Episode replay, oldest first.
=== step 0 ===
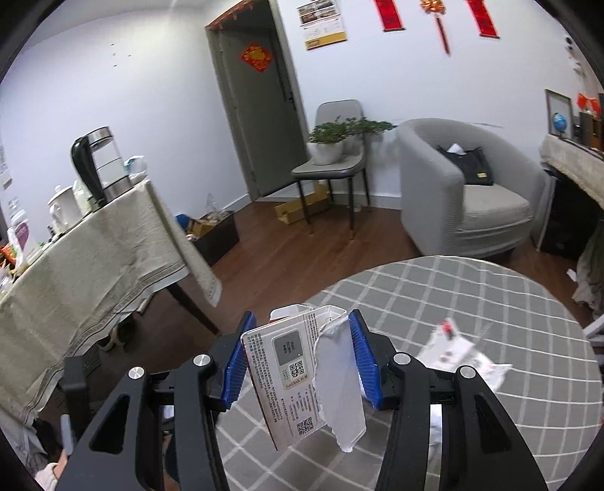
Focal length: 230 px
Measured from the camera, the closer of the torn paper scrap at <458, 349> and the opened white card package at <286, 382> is the opened white card package.
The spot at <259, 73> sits 191 cm from the camera.
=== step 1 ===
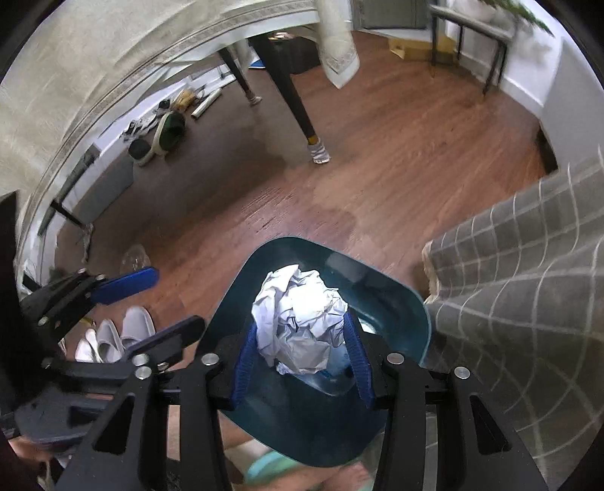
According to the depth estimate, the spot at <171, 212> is 72 cm from the camera.
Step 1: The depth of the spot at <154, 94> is 95 cm.
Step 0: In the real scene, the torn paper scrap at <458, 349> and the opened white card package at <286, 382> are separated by 21 cm, point to point.
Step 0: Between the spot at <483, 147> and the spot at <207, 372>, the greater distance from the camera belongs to the spot at <483, 147>.
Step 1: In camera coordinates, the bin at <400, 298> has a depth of 25 cm.
